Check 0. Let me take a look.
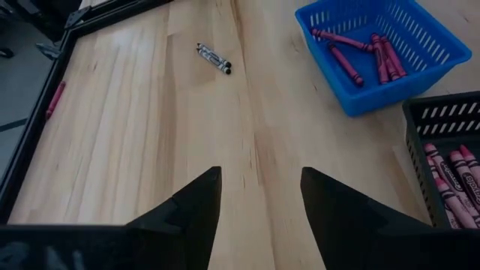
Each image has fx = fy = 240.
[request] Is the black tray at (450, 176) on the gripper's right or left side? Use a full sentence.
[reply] Compared with the jaws, the black tray at (450, 176) is off to the right.
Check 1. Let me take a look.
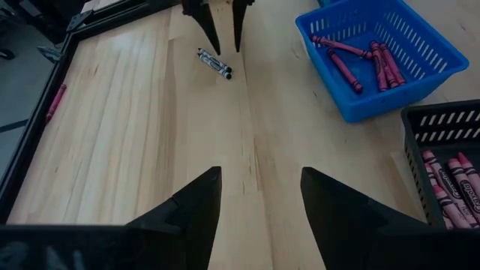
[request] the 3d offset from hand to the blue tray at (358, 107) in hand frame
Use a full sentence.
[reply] For the jaws to reach the blue tray at (358, 107), they need to travel 104 millimeters to the right, 2 millimeters up and 136 millimeters forward.
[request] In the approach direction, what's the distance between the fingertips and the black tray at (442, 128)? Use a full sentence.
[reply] The gripper's remaining advance to be level with the black tray at (442, 128) is 115 millimeters.
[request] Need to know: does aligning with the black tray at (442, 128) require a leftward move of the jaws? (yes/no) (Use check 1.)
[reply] no
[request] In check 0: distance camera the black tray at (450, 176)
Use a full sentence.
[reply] Looking through the camera, the black tray at (450, 176) is about 213 millimeters away.
